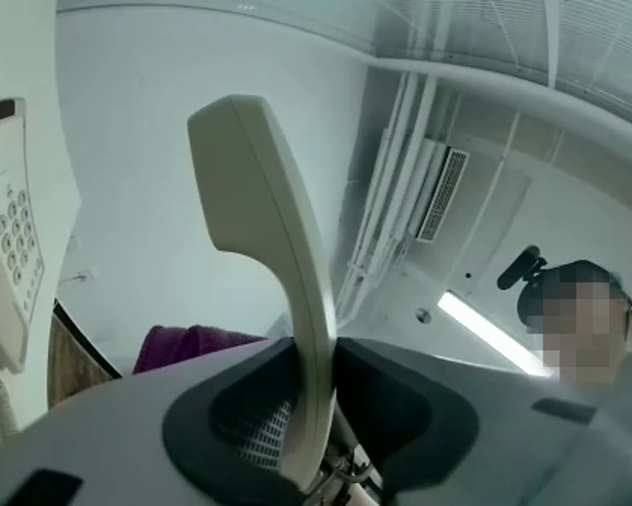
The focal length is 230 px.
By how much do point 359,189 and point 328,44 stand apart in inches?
59.41

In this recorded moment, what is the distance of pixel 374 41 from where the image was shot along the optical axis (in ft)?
3.40

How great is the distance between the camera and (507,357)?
144.9 centimetres

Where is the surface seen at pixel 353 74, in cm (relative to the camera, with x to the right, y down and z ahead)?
(30.6, -141.7, 149.2)

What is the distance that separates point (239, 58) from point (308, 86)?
549 mm

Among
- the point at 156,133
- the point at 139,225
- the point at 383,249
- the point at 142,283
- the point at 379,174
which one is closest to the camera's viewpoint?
the point at 156,133

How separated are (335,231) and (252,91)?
1719 mm

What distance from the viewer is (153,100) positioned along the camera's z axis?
0.82 metres

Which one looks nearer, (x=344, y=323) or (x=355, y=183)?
(x=355, y=183)

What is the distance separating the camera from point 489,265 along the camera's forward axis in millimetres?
2003

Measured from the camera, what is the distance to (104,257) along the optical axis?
1135 mm

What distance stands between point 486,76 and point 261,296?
2578 millimetres

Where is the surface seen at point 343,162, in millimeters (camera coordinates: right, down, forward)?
(256, -846, 2017)

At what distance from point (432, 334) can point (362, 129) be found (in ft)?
8.34

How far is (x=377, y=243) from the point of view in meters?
2.41

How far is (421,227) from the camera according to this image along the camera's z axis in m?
2.01

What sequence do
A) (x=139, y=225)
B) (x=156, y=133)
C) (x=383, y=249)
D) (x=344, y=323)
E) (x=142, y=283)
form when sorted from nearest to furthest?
(x=156, y=133)
(x=139, y=225)
(x=142, y=283)
(x=383, y=249)
(x=344, y=323)

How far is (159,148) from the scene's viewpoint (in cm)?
101.1

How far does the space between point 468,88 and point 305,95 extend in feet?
4.23

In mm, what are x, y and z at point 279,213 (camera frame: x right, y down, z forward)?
(-14, -15, 87)

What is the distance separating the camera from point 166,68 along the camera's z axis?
0.75 metres

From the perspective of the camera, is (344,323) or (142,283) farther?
(344,323)

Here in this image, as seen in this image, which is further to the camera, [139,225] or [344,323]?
[344,323]
